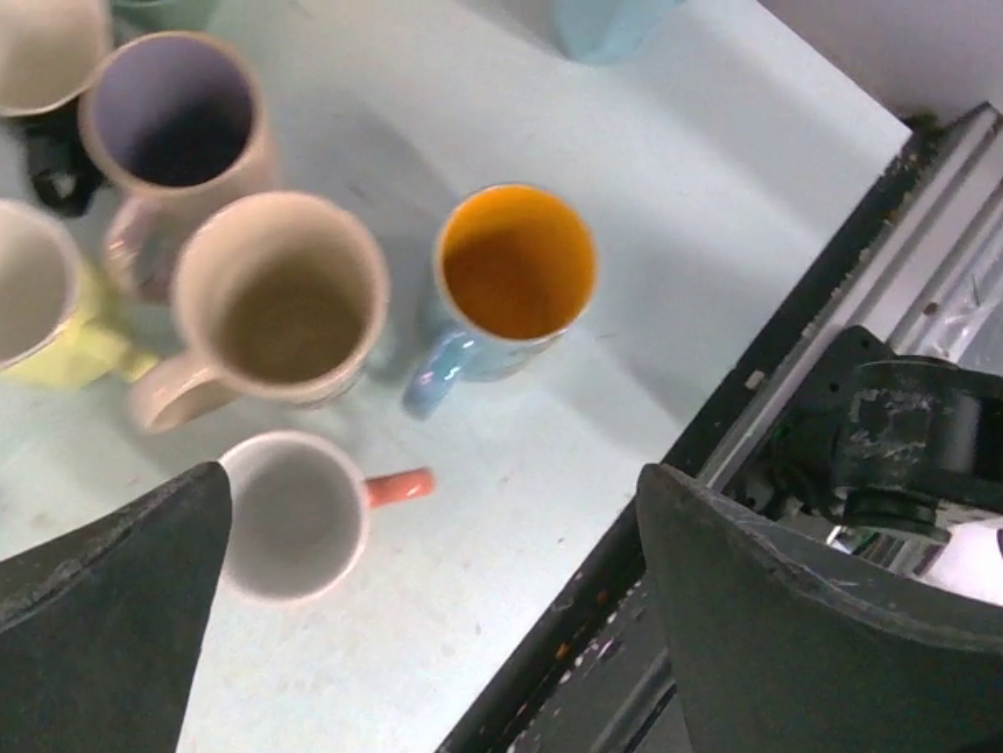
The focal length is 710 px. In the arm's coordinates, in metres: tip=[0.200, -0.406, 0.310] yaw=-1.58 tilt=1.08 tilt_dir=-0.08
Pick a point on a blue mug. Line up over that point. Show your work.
Blue mug: at (513, 250)
Spot straight below the gripper: (376, 515)
Gap right in the image ≈ 0.076 m
Gap up in the image ≈ 0.149 m
Image right, in the arm's axes = (cos(yaw), sin(yaw)) = (cos(-1.58), sin(-1.58)) = (-0.009, -1.000)
Image up, in the arm's axes = (-sin(yaw), cos(yaw)) = (1.000, -0.009)
Move = gap right × image right + gap up × image up = 0.076 × (-0.009, -1.000) + 0.149 × (1.000, -0.009) = (0.148, -0.077) m
Target = tip + move = (0.200, -0.406) + (0.148, -0.077) = (0.348, -0.483) m
Distance to move = √(0.148² + (-0.077)²) = 0.167 m
Lined up to begin with (within 0.02 m)? 0.167 ≥ 0.02, so no
